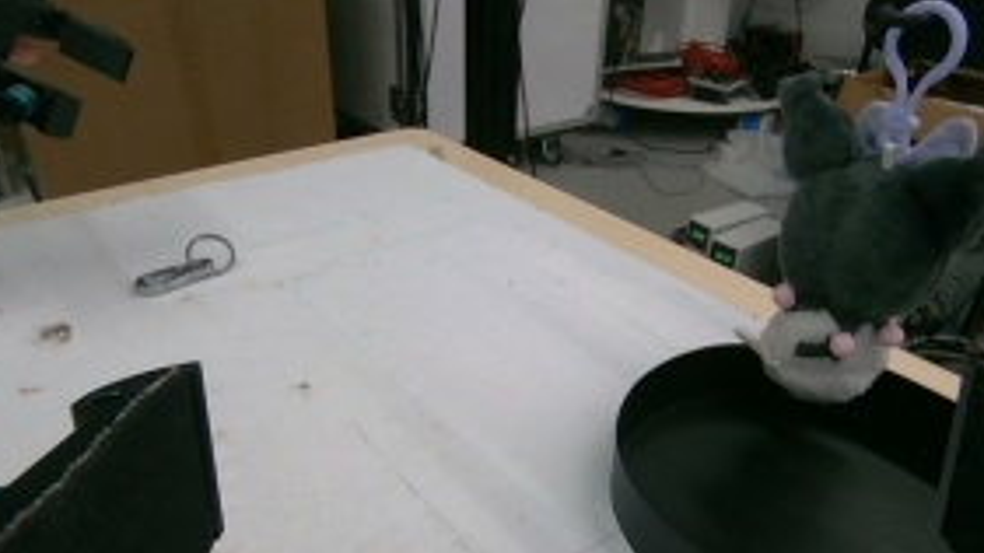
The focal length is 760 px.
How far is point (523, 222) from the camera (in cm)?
56.1
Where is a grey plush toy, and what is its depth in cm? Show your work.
Location: (894, 208)
Endpoints: (830, 402), (900, 149)
Size in pixels = √((900 - 830)² + (402 - 149)²) = 263 px
Actual size ≈ 10.2 cm
Distance from the camera = focal length · actual size / size in pixels = 760 · 10.2 / 263 = 29.5 cm
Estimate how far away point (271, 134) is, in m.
2.003
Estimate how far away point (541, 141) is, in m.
2.687
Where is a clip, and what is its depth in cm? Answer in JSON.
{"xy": [169, 278], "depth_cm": 47.1}
